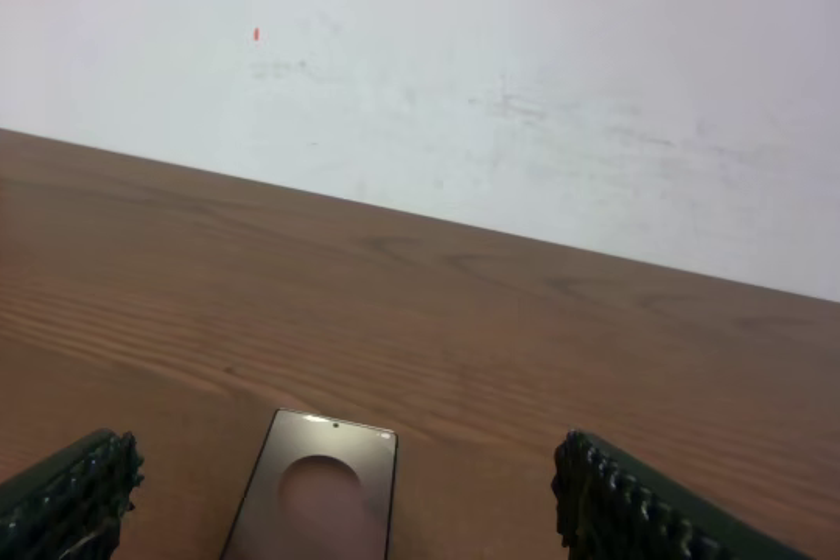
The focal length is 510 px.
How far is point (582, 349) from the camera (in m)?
0.428
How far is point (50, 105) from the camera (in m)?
0.612
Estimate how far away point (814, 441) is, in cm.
37.6
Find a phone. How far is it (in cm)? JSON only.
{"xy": [315, 514], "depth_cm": 25.9}
